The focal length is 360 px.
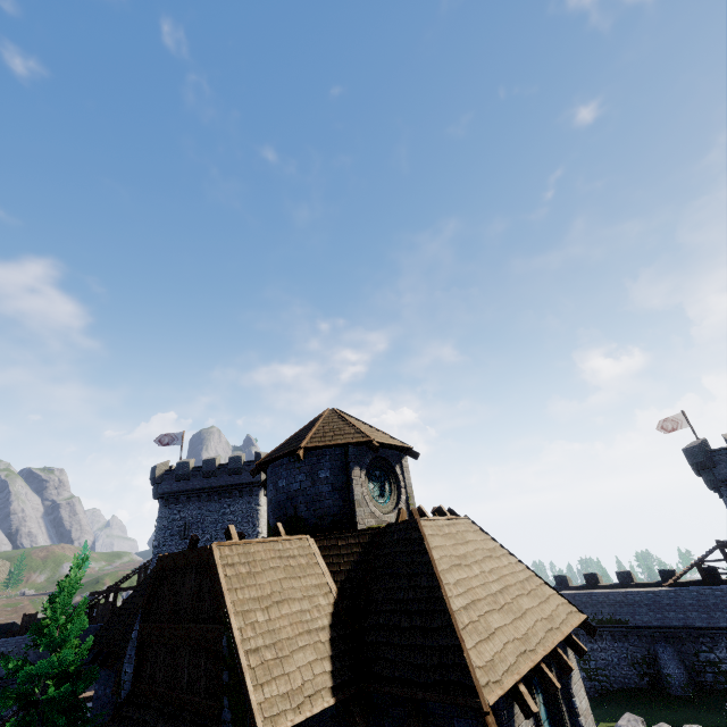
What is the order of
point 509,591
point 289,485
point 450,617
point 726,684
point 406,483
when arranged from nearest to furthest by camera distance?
point 450,617 < point 509,591 < point 289,485 < point 406,483 < point 726,684

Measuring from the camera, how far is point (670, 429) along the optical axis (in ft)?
117

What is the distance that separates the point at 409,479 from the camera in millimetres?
14305

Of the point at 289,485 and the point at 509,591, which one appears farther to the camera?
the point at 289,485

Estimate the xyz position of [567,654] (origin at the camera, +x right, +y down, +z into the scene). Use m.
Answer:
(5.55, 7.93, 9.89)

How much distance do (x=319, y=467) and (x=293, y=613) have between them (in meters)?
4.48

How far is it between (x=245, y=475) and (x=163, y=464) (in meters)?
8.40

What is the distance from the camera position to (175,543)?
33875 millimetres

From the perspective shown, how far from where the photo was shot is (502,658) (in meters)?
7.48

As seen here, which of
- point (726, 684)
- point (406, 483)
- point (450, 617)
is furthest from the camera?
point (726, 684)

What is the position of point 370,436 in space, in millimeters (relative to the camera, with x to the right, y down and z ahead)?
(258, 2559, 12695)

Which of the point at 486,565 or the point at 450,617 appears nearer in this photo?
the point at 450,617

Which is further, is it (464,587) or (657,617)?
(657,617)

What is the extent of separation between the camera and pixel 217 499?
3581cm

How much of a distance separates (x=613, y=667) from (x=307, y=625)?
38.7 m

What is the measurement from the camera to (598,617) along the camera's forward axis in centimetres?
3294

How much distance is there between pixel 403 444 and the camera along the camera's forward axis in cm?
1419

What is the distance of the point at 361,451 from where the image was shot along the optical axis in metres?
13.0

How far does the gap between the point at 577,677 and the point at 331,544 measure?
748cm

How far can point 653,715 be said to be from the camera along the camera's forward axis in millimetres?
25734

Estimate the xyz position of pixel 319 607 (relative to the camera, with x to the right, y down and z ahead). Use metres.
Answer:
(-1.08, 6.04, 9.02)

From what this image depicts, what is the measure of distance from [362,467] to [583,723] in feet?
27.8

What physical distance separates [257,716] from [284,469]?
6951 millimetres
